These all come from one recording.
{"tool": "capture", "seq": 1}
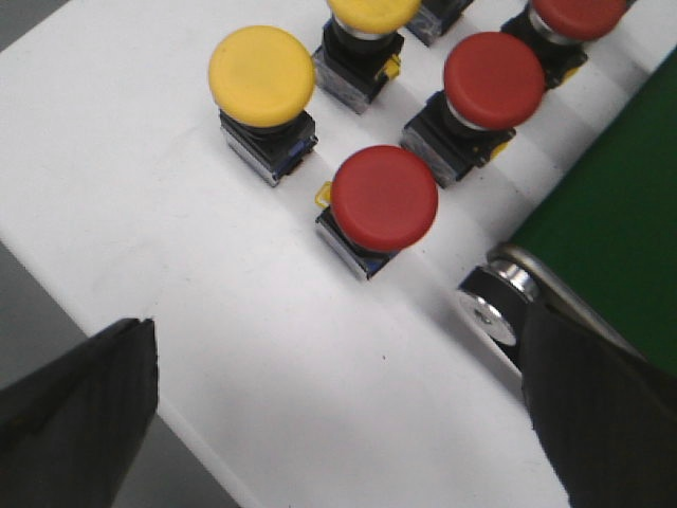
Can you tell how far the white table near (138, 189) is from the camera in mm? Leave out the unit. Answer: 247
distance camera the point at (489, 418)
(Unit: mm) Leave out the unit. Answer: 239
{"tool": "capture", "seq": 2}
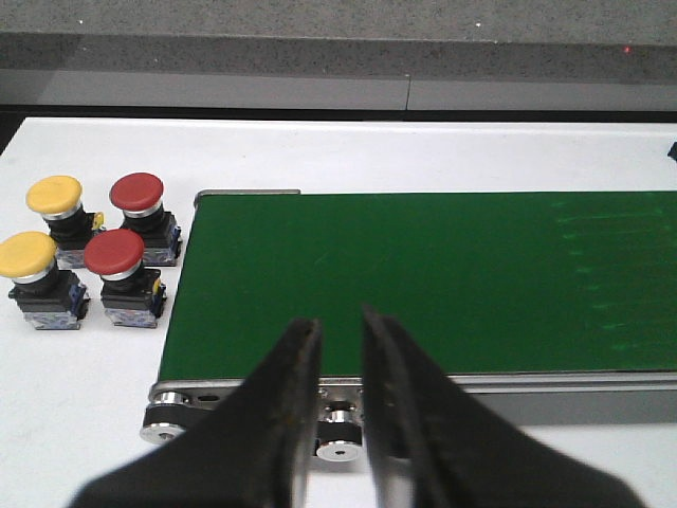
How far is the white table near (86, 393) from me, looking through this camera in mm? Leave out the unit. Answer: 353
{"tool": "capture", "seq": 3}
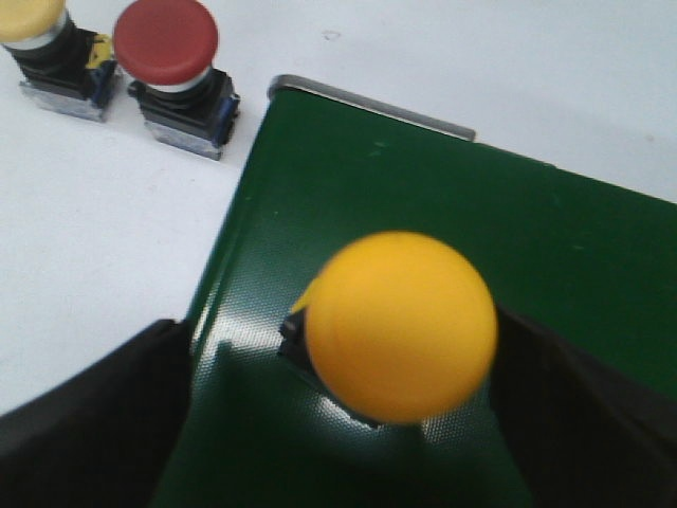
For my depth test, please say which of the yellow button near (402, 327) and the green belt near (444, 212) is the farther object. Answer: green belt
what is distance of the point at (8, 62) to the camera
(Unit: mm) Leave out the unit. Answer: 266
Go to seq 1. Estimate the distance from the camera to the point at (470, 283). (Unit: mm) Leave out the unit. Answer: 187
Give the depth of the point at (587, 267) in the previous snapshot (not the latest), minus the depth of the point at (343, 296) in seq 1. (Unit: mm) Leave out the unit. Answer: 103
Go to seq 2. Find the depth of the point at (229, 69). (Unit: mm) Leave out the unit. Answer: 526
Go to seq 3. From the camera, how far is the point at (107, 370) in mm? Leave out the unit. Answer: 89
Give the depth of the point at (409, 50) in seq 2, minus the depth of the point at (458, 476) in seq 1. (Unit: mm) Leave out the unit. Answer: 273
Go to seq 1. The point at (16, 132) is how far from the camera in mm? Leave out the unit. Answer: 247
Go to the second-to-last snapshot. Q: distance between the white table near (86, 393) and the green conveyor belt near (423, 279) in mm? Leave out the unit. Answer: 240
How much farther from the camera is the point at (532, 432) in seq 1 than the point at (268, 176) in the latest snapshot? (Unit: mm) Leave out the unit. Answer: 51
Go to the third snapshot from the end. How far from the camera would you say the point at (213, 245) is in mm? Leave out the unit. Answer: 245
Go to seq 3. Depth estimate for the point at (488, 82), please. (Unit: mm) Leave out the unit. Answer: 285
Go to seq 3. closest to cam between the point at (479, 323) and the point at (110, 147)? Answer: point at (479, 323)
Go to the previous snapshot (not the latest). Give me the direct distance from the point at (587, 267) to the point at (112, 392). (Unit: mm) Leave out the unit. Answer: 330
